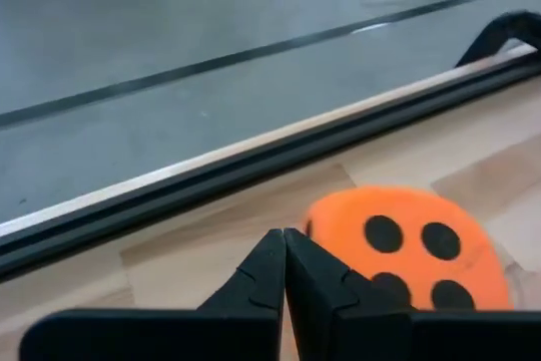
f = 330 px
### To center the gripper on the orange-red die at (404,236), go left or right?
right

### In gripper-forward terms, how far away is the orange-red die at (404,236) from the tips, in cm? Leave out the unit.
2.7

